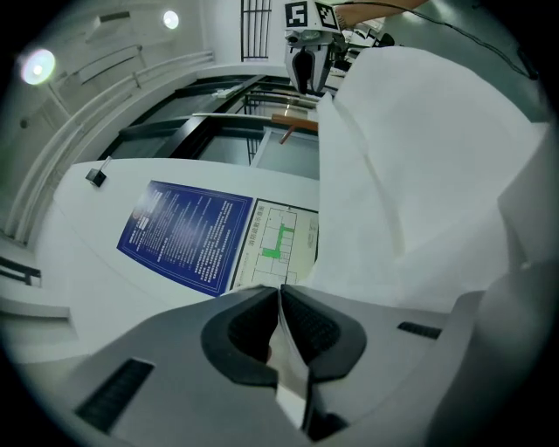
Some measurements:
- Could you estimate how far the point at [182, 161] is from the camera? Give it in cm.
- About 46.1 cm from the camera.
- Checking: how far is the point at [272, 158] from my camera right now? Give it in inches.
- About 39.9 in.
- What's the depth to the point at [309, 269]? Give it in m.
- Roughly 0.335 m.
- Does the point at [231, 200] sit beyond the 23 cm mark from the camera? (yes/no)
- Yes.
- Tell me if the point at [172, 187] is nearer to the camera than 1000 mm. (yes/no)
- Yes.
